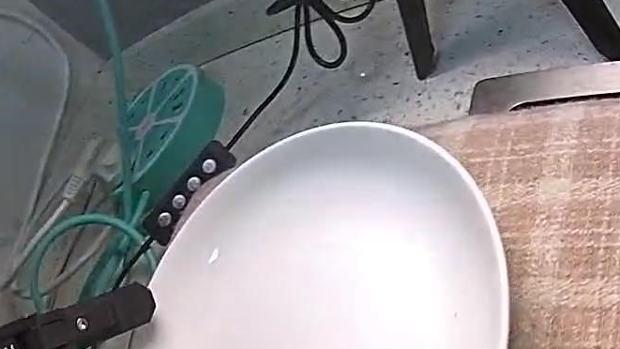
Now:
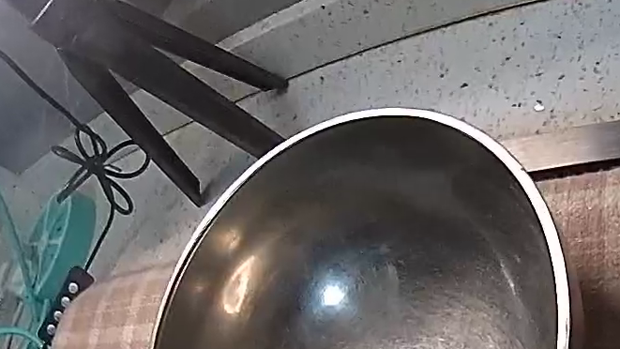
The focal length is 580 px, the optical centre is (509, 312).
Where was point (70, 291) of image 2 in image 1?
[204, 170]
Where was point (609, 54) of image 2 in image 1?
out of view
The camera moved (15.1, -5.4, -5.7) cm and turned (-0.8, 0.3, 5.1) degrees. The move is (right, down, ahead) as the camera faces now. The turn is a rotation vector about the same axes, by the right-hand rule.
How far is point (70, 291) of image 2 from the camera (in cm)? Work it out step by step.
In image 1: (204, 170)
Lens distortion: too large to triangulate
Depth ≈ 34.9 cm
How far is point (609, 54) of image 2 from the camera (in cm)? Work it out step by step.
In image 1: out of view, so can't triangulate
Depth ≈ 26.2 cm
